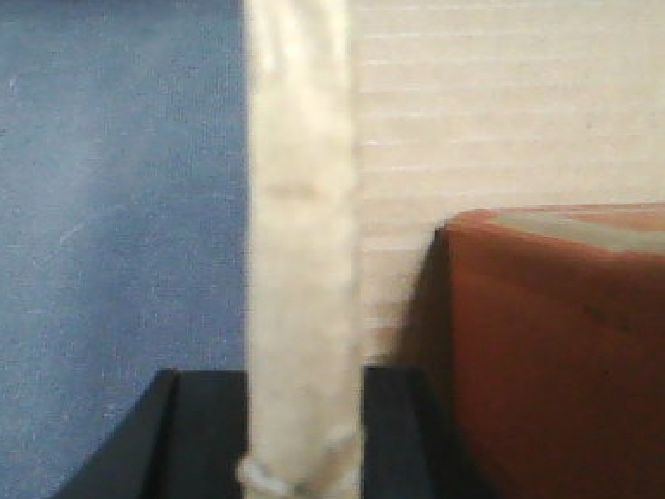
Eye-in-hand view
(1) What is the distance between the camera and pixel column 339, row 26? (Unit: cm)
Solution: 7.5cm
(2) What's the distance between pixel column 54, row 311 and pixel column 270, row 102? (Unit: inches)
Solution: 20.3in
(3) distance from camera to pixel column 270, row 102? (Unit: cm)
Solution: 7.4cm
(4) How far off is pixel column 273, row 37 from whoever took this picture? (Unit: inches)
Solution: 2.9in
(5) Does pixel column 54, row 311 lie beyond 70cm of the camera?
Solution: no
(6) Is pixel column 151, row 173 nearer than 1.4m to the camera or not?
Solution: yes
